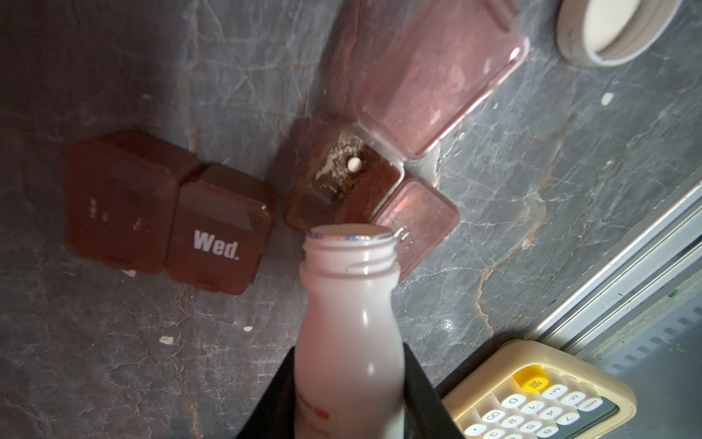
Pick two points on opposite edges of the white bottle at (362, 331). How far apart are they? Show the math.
True size ≈ 2.9 cm
Endpoints: (299, 331), (399, 331)
Apparent size = 399 - 299 = 100 px
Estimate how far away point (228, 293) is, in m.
0.095
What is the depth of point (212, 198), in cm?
7.8
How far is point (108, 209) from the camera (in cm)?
7.5
